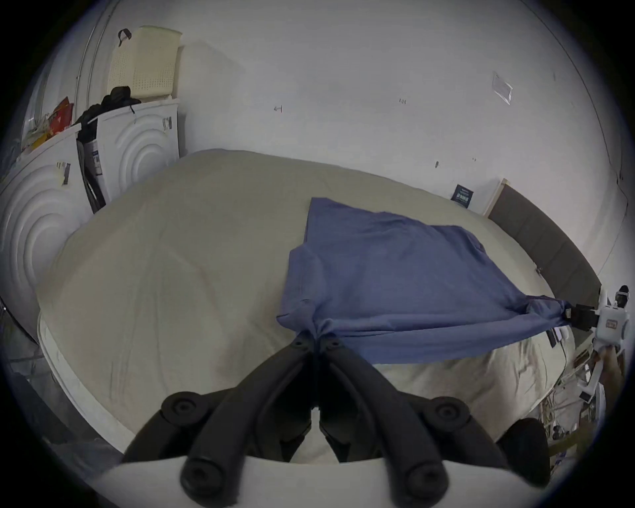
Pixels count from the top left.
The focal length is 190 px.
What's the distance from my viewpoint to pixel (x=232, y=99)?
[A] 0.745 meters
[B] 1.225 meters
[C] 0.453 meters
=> [A] 0.745 meters
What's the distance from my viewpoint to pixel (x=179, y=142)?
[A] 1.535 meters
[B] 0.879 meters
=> [B] 0.879 meters
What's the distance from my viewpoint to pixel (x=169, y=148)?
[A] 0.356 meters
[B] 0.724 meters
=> [B] 0.724 meters
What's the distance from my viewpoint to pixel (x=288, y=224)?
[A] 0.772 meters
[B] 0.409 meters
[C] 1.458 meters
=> [B] 0.409 meters
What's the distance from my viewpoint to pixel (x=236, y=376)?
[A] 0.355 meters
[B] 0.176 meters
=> [B] 0.176 meters
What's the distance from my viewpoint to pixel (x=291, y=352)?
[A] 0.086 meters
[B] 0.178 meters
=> [A] 0.086 meters
